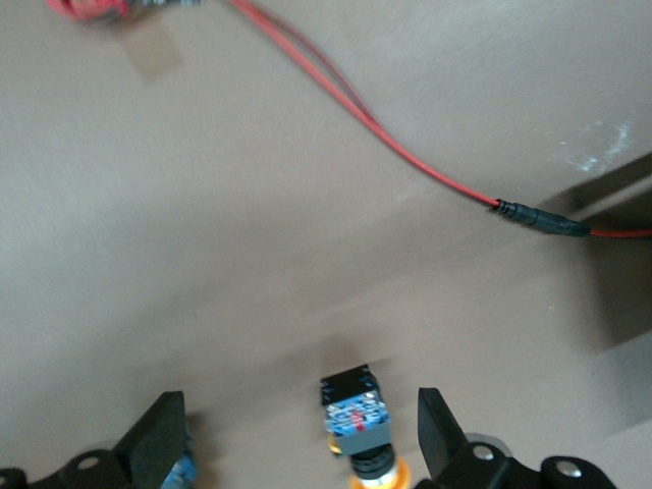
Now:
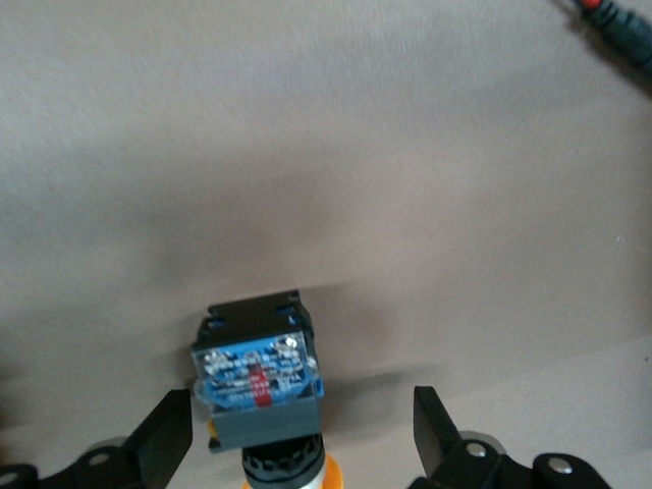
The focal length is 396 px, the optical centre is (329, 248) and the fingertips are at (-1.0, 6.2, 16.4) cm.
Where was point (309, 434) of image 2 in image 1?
[385, 444]
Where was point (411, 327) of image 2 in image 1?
[434, 375]
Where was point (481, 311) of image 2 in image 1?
[475, 361]
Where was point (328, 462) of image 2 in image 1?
[398, 459]
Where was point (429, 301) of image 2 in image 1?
[442, 359]
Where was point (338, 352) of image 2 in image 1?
[395, 396]
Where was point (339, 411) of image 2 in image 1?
[401, 429]
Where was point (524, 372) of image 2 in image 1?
[513, 392]
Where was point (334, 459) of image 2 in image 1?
[401, 458]
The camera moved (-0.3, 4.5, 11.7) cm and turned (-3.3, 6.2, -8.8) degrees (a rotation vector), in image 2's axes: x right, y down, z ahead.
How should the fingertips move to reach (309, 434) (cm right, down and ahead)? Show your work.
Match in image 1: (385, 444)
Lens distortion: small
Corrected for the turn = (385, 444) rotated by (3.3, -6.2, 8.8) degrees = (313, 418)
Disparity in y = 418 - 434 = -16 px
Pixels from centre = 418 - 248 = 170 px
Depth = (focal length * move down - pixels from centre * move ahead) / disparity = (396 * 4.5 - 170 * 11.7) / (-16) = (1782 - 1989) / (-16) = -207 / (-16) = 12.9 cm
Right of the camera = (x - centre x) * depth / focal length = (309 - 329) * 12.9 / 396 = -0.7 cm
Down from the camera = (y - centre y) * depth / focal length = (434 - 248) * 12.9 / 396 = 6.1 cm
From the fingertips = (right, down, depth) - fingertips = (-0.7, 6.1, 12.9) - (-1.0, 6.2, 16.4) = (0.3, -0.1, -3.5) cm
Would the fingertips close on that exact spot? maybe
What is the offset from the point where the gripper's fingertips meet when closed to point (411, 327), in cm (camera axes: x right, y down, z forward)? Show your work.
Match in image 1: (434, 375)
Lens distortion: small
Corrected for the turn = (434, 375) rotated by (3.3, -6.2, 8.8) degrees = (370, 359)
Disparity in x = 370 - 411 = -41 px
Pixels from centre = 370 - 329 = 41 px
Depth = (focal length * move right - pixels from centre * move ahead) / disparity = (396 * (-0.3) - 41 * 11.7) / (-41) = (-118.8 - 479.7) / (-41) = -598.5 / (-41) = 14.6 cm
Right of the camera = (x - centre x) * depth / focal length = (411 - 329) * 14.6 / 396 = 3.0 cm
Down from the camera = (y - centre y) * depth / focal length = (327 - 248) * 14.6 / 396 = 2.9 cm
From the fingertips = (right, down, depth) - fingertips = (3.0, 2.9, 14.6) - (-1.0, 6.2, 16.4) = (4.0, -3.3, -1.8) cm
Would the fingertips close on that exact spot? no
